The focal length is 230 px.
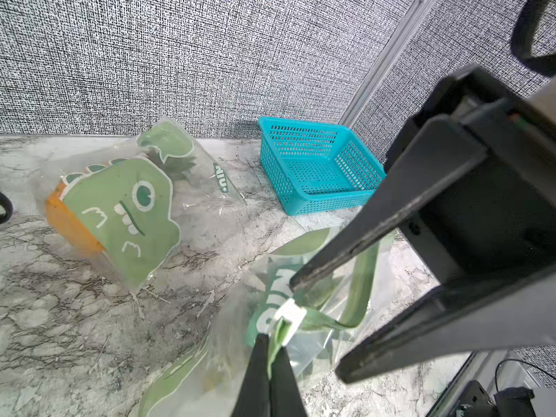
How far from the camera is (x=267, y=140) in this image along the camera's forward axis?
53.6 centimetres

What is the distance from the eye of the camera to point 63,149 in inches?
16.39

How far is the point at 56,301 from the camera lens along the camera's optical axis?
0.952 feet

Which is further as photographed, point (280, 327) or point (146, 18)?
point (146, 18)

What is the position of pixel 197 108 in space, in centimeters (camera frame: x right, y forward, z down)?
(-20.7, 59.1, -24.0)

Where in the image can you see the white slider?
[289,318]

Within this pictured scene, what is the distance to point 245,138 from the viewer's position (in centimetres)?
69.2

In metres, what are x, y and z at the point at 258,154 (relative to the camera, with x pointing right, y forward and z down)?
(-0.058, 0.656, -0.142)

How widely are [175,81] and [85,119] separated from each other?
0.684 feet

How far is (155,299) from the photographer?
1.123 ft

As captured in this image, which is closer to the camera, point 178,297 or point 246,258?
point 178,297

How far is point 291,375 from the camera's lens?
7.2cm

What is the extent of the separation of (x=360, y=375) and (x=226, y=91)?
62.9 cm

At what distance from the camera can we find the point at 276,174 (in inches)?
21.89

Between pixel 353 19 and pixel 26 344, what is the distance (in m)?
0.872

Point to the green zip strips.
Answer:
(357, 274)

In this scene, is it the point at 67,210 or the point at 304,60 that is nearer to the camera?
the point at 67,210

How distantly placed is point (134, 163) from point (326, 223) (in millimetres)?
438

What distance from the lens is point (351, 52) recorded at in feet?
2.305
